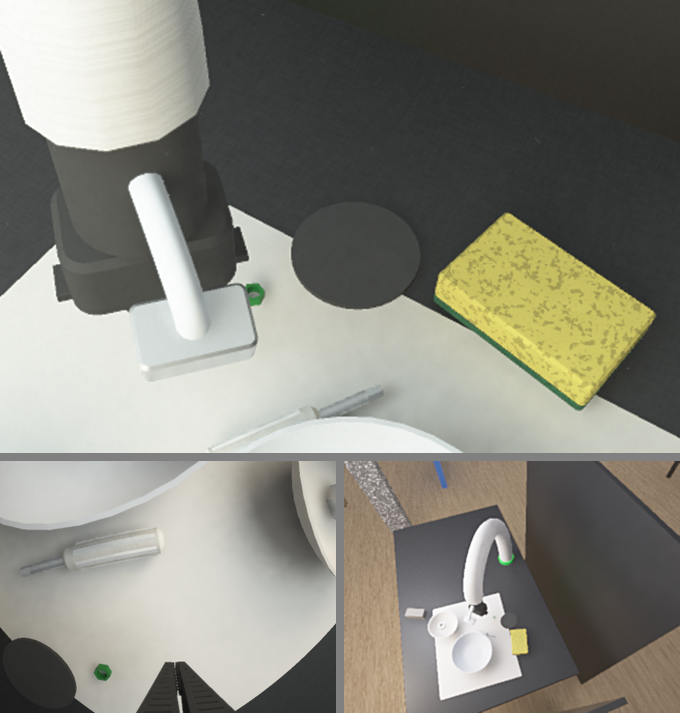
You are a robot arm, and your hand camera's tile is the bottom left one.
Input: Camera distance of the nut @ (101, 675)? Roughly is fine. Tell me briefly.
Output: The nut @ (101, 675) is at a depth of 15 centimetres.
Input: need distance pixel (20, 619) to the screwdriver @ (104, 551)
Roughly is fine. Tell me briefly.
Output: Going straight from pixel (20, 619) to the screwdriver @ (104, 551) covers 10 centimetres.
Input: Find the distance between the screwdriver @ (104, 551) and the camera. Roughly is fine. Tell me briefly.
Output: From the viewpoint of this photo, the screwdriver @ (104, 551) is 12 centimetres away.
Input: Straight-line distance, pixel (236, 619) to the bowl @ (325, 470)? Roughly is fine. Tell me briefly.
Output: Pixel (236, 619) and the bowl @ (325, 470) sit about 17 centimetres from each other.
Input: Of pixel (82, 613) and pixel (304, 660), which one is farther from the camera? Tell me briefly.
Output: Of pixel (304, 660) and pixel (82, 613), the more distant from the viewpoint is pixel (304, 660).
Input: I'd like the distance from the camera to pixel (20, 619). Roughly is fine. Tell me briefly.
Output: From the lens, pixel (20, 619) is about 14 centimetres away.
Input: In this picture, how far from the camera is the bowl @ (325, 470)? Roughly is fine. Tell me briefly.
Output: The bowl @ (325, 470) is at a depth of 12 centimetres.
